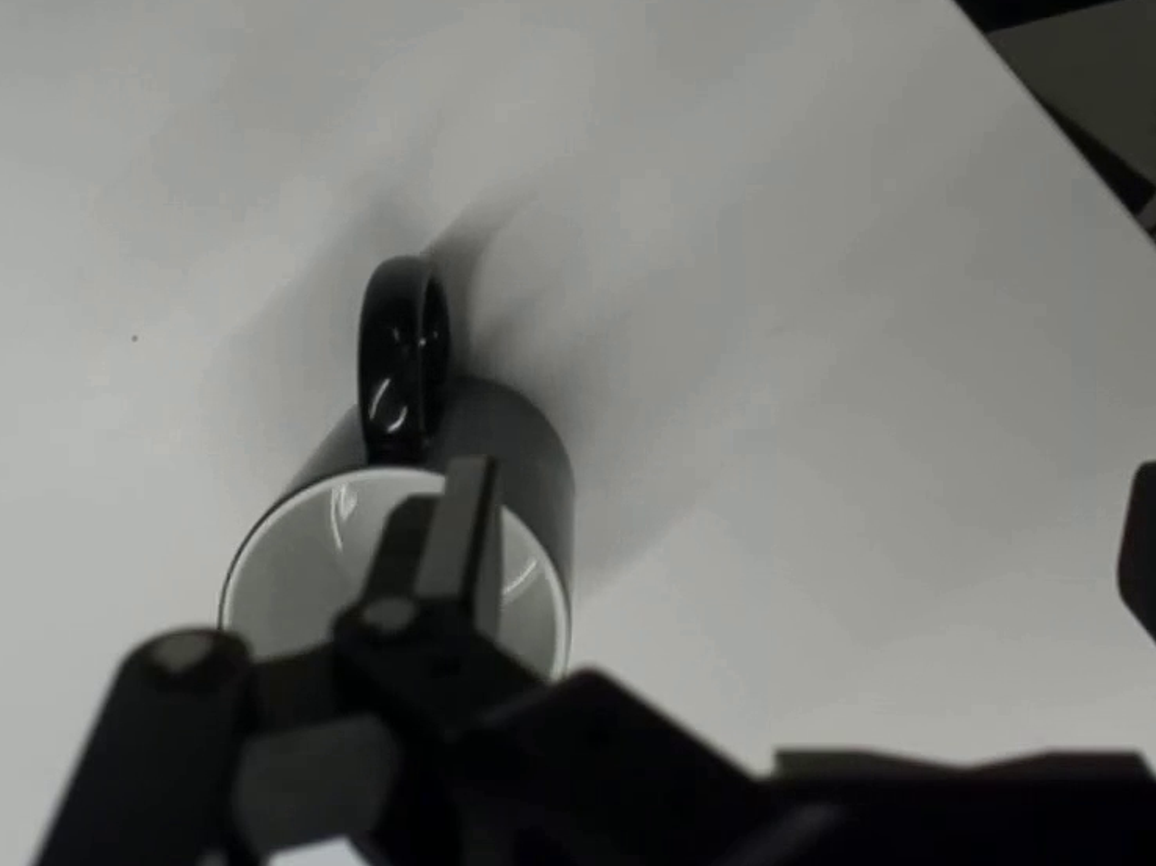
Please tell me how long the handle seen at (403, 313) is. Report lengths in centimeters. Roughly is fine. Tell me briefly. Answer: Somewhere around 5 cm.
What distance is the cup seen at (439, 415) from the camera at, in centimeters? Roughly is fine. Tell me briefly. Answer: About 29 cm.
Compute the depth of the handle seen at (403, 313) in camera coordinates. Report lengths in centimeters. Roughly is fine. Tell me briefly. Answer: Its depth is about 27 cm.
